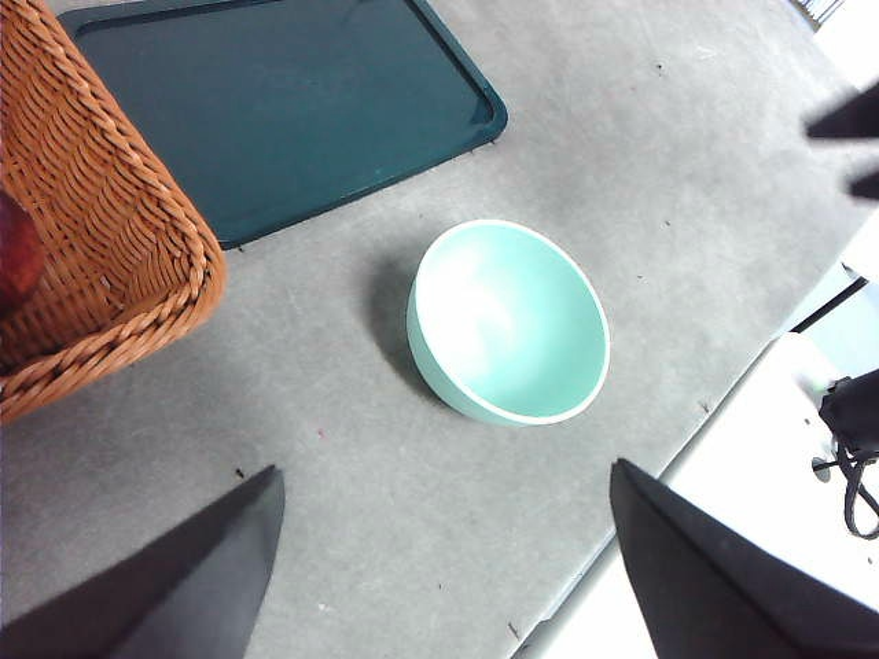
Q1. With the basket located at x=96, y=234 as reference, answer right or left: where is the bowl located at x=508, y=323 in the image?
A1. right

Q2. Which vertical direction in the frame moves the gripper away from the basket located at x=96, y=234?
A2. down

Q3. In the direction the gripper is pointing, would moving 0.34m take the fingertips beyond the basket located at x=96, y=234? Write 1 for yes and 0 for no.
A3. 1

